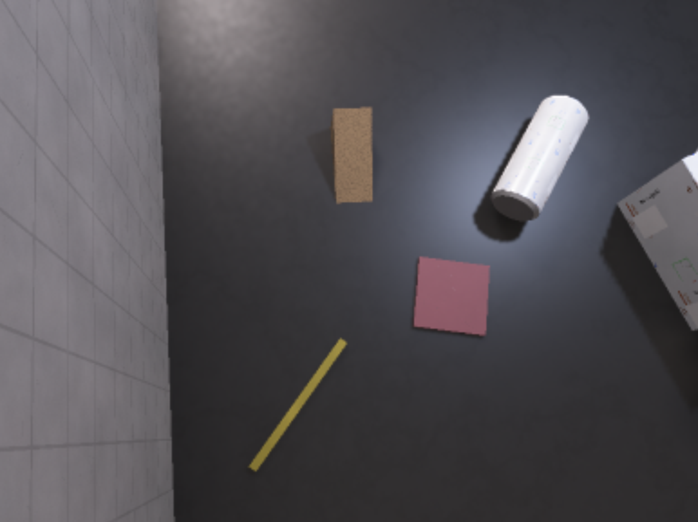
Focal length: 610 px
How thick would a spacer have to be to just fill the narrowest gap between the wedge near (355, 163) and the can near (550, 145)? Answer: 125 mm
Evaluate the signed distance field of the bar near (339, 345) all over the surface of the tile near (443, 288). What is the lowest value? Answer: 72 mm
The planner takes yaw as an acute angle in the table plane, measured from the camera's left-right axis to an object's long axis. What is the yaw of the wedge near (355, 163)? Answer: 85°
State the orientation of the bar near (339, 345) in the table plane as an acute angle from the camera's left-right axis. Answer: 55°
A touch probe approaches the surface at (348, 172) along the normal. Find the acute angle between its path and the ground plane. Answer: 66°
